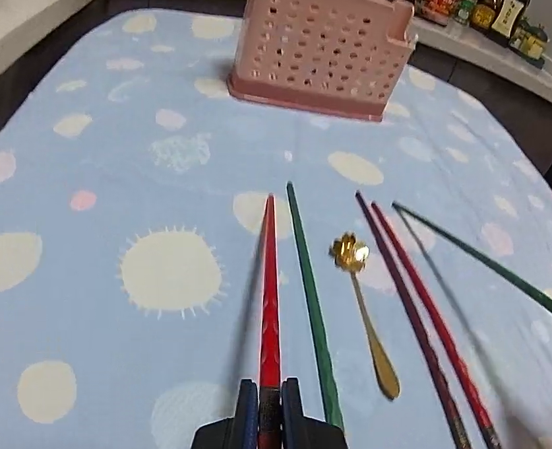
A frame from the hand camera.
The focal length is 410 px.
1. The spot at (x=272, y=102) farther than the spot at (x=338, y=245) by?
14.4 centimeters more distance.
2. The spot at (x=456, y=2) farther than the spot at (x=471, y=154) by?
63.2 centimeters more distance.
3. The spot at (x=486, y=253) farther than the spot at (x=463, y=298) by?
5.0 centimeters more distance.
